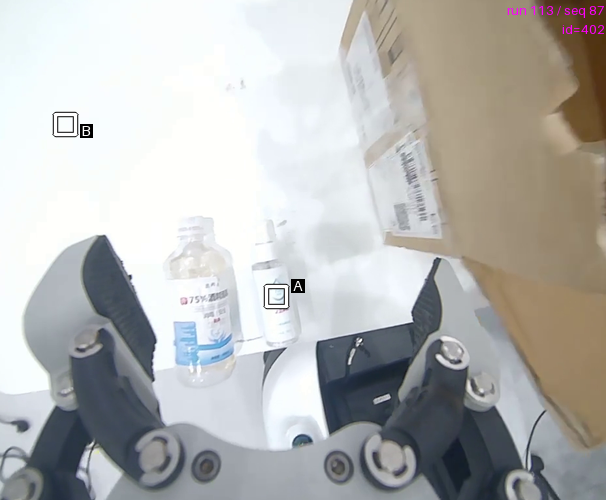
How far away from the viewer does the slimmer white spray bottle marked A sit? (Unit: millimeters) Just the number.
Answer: 337
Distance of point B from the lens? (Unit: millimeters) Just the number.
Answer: 339
